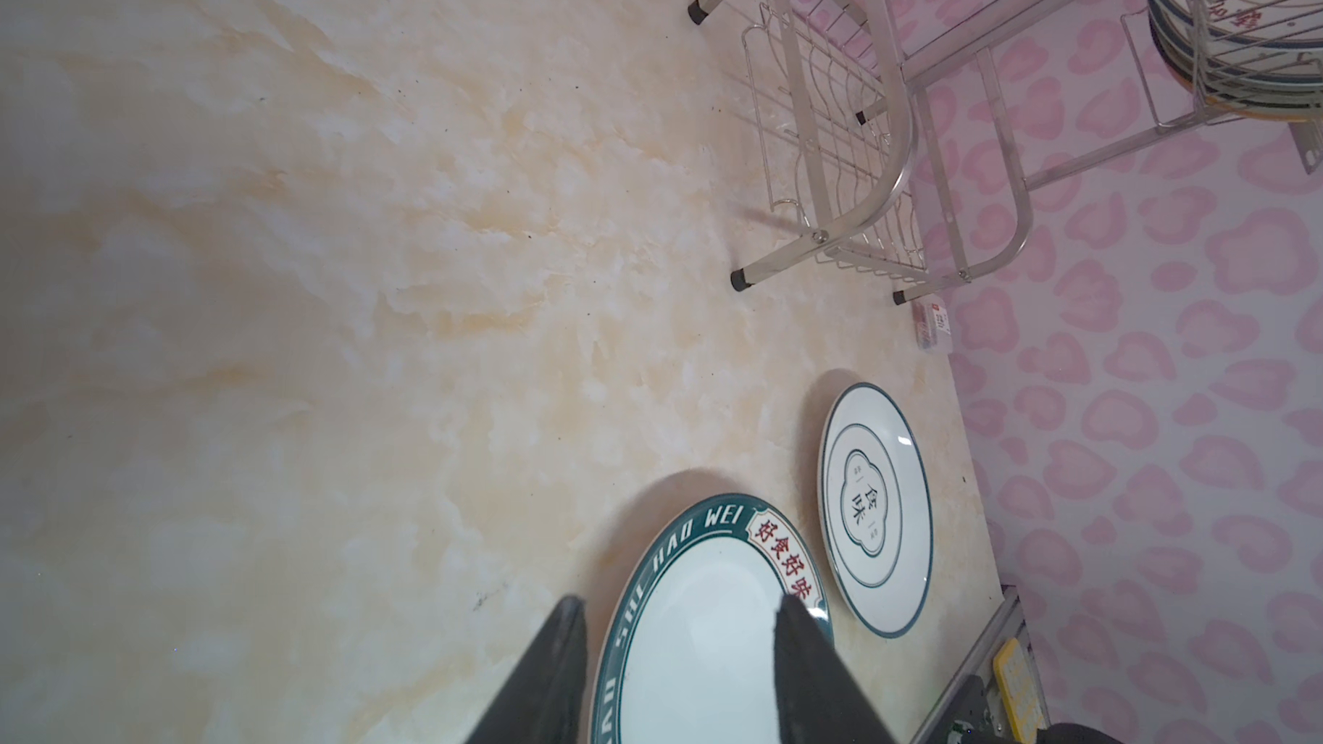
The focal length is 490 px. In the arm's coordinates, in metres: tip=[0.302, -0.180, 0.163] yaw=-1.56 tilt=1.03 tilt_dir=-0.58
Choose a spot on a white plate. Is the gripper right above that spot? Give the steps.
White plate: at (871, 479)
Spot straight below the gripper: (418, 573)
Gap right in the image ≈ 0.393 m
Gap up in the image ≈ 0.051 m
Image right, in the arm's axes = (cos(yaw), sin(yaw)) = (cos(-1.56), sin(-1.56)) = (0.011, -1.000)
Image up, in the arm's axes = (-sin(yaw), cos(yaw)) = (1.000, 0.011)
Move = gap right × image right + gap up × image up = 0.393 × (0.011, -1.000) + 0.051 × (1.000, 0.011) = (0.055, -0.392) m
Target = tip + move = (0.302, -0.180) + (0.055, -0.392) = (0.357, -0.572) m
Distance to move = √(0.055² + (-0.392)²) = 0.396 m
Lined up (within 0.02 m)? 0.396 ≥ 0.02, so no
